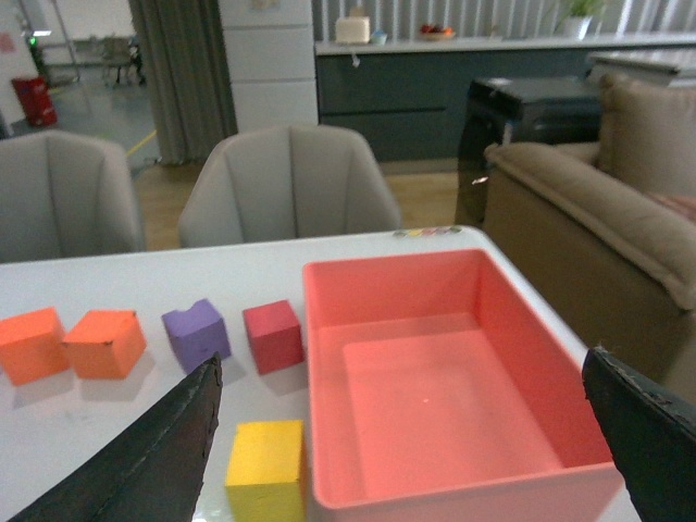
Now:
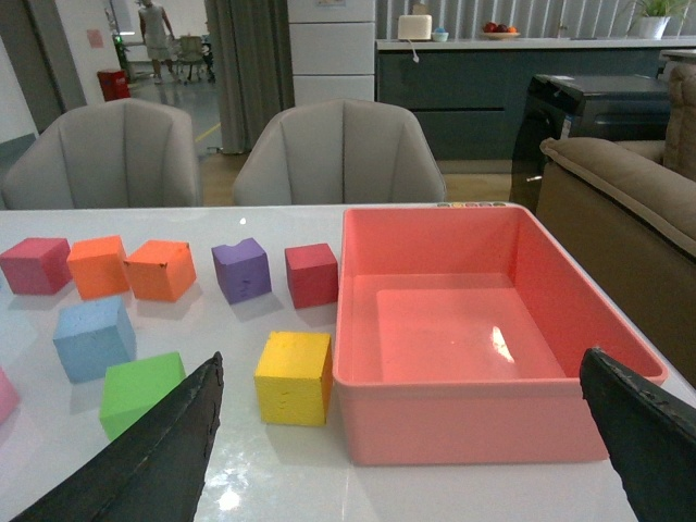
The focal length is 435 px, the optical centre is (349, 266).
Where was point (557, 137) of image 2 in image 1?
[499, 142]
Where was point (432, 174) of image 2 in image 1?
[385, 199]
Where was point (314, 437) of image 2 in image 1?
out of view
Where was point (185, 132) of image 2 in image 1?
[119, 167]
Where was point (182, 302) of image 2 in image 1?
[132, 377]
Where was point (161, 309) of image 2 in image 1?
[110, 389]
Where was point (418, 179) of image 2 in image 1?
[371, 206]
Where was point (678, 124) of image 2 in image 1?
[610, 128]
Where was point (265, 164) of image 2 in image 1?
[211, 197]
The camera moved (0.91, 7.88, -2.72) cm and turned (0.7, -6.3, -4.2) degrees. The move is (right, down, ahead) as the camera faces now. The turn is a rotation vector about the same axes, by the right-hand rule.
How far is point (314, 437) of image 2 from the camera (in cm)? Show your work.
In image 1: out of view, so can't triangulate
Depth by eye ≈ 39.9 cm
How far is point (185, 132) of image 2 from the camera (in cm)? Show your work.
In image 1: (119, 167)
Lens distortion: small
With the camera's turn undone = (119, 167) rotated by (-0.7, 6.3, 4.2) degrees = (185, 163)
Parallax in y = 163 - 132 = 31 px
Pixels from centre = 163 - 266 = -103 px
Depth = (focal length × move down - pixels from centre × move ahead) / parallax = (435 × 7.88 - (-103) × (-2.72)) / 31 = (3427.8 - 280.16) / 31 = 3147.64 / 31 = 101.5 cm
